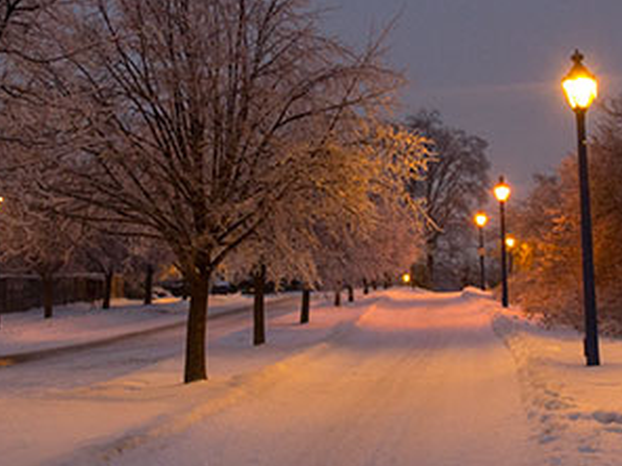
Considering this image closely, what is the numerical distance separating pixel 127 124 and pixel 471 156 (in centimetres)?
6005

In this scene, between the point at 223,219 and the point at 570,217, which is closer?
the point at 223,219

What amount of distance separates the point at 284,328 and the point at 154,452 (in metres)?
21.9

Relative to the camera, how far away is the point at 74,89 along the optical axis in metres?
9.71

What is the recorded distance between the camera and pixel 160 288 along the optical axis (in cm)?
7834

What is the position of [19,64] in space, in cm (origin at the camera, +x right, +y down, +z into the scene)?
(-286, -166, 847)

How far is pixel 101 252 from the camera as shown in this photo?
1726 inches

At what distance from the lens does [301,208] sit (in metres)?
13.9

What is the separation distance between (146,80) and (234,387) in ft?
16.8

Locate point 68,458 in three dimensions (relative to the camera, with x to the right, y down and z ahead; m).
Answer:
(-2.37, 2.20, 8.40)

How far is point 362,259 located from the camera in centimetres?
2289

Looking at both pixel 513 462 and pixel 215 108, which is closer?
pixel 513 462

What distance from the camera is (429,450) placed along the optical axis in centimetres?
960

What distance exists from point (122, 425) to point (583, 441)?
528cm

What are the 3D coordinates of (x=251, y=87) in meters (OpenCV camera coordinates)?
(-0.96, -2.32, 13.79)

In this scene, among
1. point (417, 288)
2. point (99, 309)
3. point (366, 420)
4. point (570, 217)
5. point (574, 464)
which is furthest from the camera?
point (417, 288)

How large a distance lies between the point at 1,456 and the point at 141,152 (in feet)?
19.2

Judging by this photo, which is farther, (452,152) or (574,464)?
(452,152)

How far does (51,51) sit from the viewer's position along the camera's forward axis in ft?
29.3

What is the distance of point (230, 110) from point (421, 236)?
770 centimetres

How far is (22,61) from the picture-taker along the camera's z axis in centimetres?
838

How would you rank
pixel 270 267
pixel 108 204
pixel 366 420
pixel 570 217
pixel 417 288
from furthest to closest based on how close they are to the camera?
pixel 417 288, pixel 570 217, pixel 270 267, pixel 108 204, pixel 366 420

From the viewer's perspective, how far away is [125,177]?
45.7 feet
